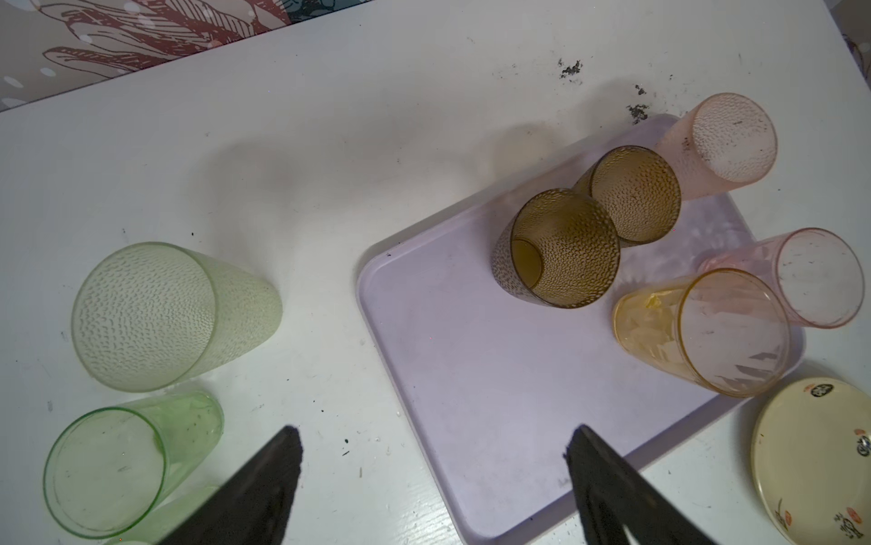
Which of left or right would make the claim 'the green translucent plastic tumbler at [122, 457] isn't on the gripper's ___' a lie, judging by the camera view? -> left
If only the right half of the picture were kept, would the green translucent plastic tumbler at [122, 457] be cropped out? -> yes
